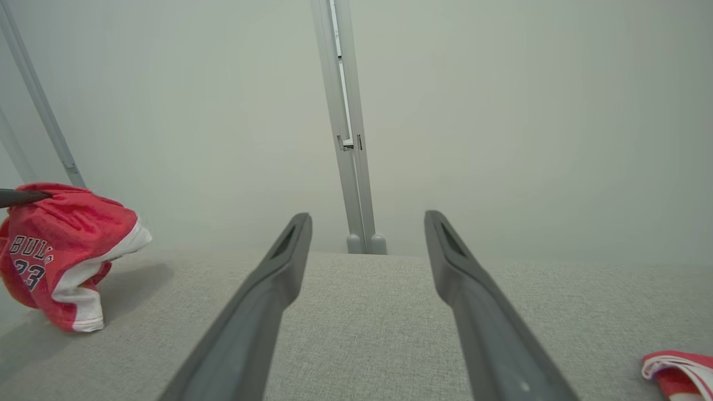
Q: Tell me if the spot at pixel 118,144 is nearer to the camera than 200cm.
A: Yep.
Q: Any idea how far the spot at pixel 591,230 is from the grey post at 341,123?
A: About 59.2cm.
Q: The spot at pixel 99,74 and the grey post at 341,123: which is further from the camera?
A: The spot at pixel 99,74.
